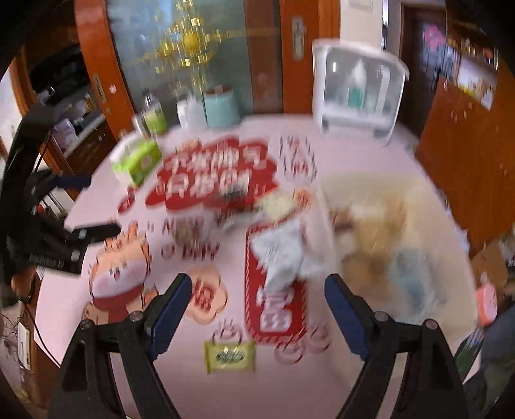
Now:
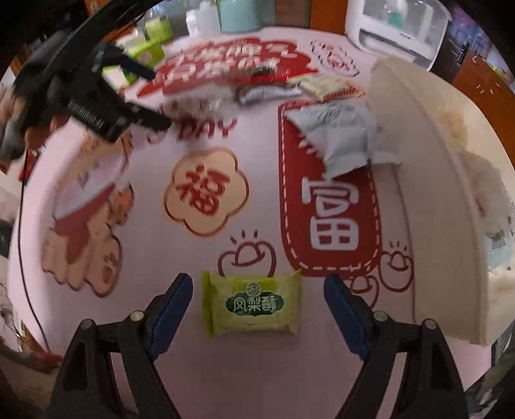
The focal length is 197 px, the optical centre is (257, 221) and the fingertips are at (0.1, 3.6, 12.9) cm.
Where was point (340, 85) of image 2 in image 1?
[292, 206]
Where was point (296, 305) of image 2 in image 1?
[252, 359]
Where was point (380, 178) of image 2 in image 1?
[311, 280]
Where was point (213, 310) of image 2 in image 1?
[210, 361]
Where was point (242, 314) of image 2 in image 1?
[223, 363]
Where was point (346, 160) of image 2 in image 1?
[280, 281]
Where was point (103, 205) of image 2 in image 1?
[137, 297]
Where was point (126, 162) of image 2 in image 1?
[148, 268]
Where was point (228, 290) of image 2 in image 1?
[217, 351]
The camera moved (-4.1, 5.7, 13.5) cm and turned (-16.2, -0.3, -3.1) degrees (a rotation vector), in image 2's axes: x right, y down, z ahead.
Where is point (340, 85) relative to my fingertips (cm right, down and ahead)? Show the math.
Same point in image 1: (292, 206)
Lens distortion: too large to triangulate
Depth by eye ≈ 20.5 cm
Right of the camera ≈ 11.3 cm
Down from the camera ≈ -18.6 cm
From the fingertips = (right, down, depth) - fingertips = (11.3, -18.6, 20.5) - (0.1, 3.6, 12.9) = (11.2, -22.2, 7.6) cm
If I closed now, would that point be between the fingertips? no
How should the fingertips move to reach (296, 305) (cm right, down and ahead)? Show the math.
Same point in image 1: (252, 359)
Lens distortion: too large to triangulate
Depth by eye ≈ 12.7 cm
Right of the camera ≈ 2.7 cm
Down from the camera ≈ 5.8 cm
From the fingertips = (right, down, depth) - fingertips = (2.7, 5.8, 12.7) - (0.1, 3.6, 12.9) = (2.6, 2.2, -0.2) cm
If I closed now, would that point be between the fingertips? no
